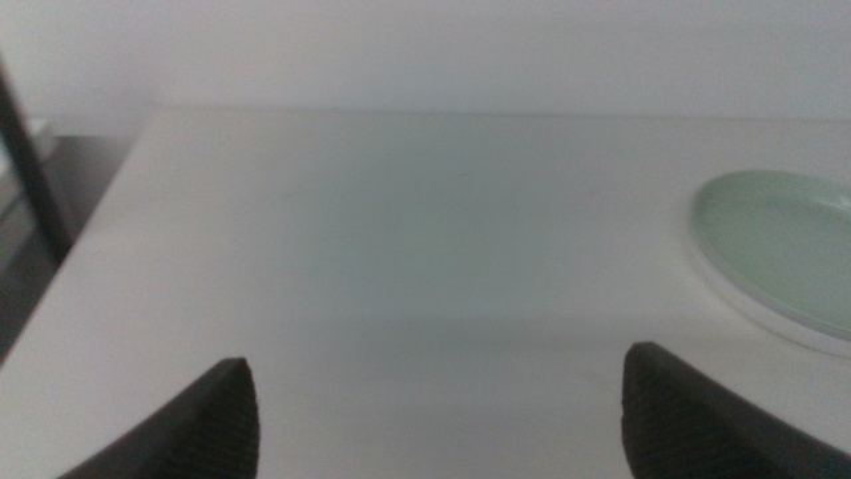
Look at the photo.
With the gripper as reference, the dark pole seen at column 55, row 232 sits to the left.
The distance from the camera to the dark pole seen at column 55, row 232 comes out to 16.1 inches.
